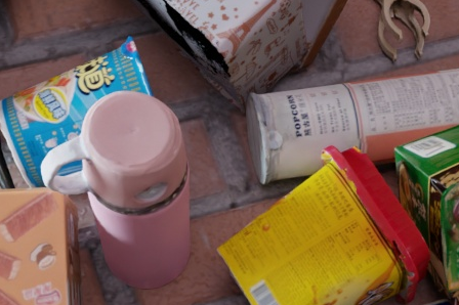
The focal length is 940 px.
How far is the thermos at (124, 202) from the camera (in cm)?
62.3
